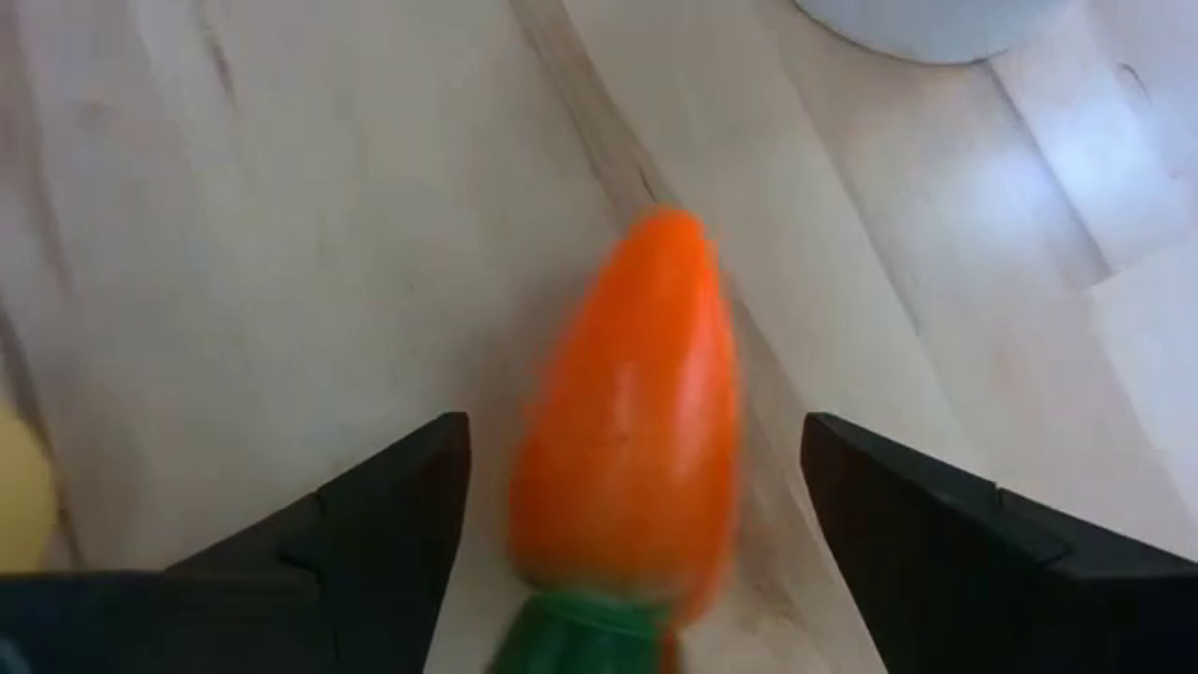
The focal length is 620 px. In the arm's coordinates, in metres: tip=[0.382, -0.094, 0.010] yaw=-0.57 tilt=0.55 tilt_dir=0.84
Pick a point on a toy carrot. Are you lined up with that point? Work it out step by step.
Toy carrot: at (633, 450)
Going straight down, the gripper lands at: (656, 439)
Gap right in the picture ~ -0.007 m
Gap up in the picture ~ -0.002 m
Picture right, in the arm's axes = (cos(yaw), sin(yaw)) = (cos(-0.57), sin(-0.57)) = (0.842, -0.540)
Picture up, in the arm's axes = (-sin(yaw), cos(yaw)) = (0.540, 0.842)
Move = gap right * picture right + gap up * picture up = -0.007 * (0.842, -0.540) + (-0.002) * (0.540, 0.842) = (-0.007, 0.002) m
New position = tip + move = (0.382, -0.094) + (-0.007, 0.002) = (0.375, -0.092) m
Distance to move = sqrt((-0.007)**2 + 0.002**2) = 0.007 m
Lined up (within 0.02 m)? 0.007 < 0.02, so yes
